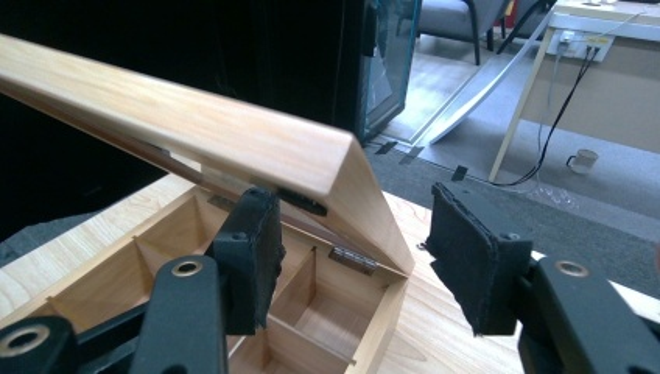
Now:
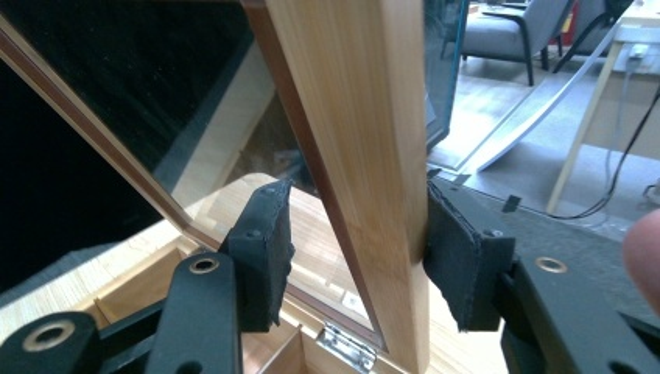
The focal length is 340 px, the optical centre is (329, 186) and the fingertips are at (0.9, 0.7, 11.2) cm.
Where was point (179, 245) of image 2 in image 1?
[196, 193]
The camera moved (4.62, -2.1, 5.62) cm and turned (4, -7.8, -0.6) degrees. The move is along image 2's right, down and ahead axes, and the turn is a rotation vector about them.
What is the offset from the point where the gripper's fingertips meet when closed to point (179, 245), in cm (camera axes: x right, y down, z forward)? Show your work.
In image 1: (196, 193)
Lens distortion: small
Corrected for the turn = (196, 193) rotated by (-4, 7.8, 0.6) degrees = (246, 215)
Parallax in x = 246 - 179 = 67 px
Pixels from centre = 246 - 329 = -83 px
Depth = (focal length * move right - pixels from centre * move ahead) / parallax = (340 * 4.62 - (-83) * 5.62) / 67 = (1570.8 - (-466.46)) / 67 = 2037.26 / 67 = 30.4 cm
Right of the camera = (x - centre x) * depth / focal length = (179 - 329) * 30.4 / 340 = -13.4 cm
Down from the camera = (y - centre y) * depth / focal length = (245 - 186) * 30.4 / 340 = 5.3 cm
From the fingertips = (right, down, depth) - fingertips = (-13.4, 5.3, 30.4) - (0.9, 0.7, 11.2) = (-14.3, 4.6, 19.2) cm
Between the fingers? no
